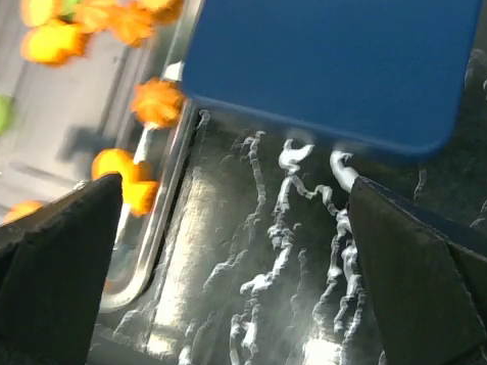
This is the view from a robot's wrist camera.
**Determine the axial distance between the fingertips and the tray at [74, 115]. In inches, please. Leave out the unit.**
6.9

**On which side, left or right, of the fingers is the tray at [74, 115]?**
left

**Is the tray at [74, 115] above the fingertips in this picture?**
yes

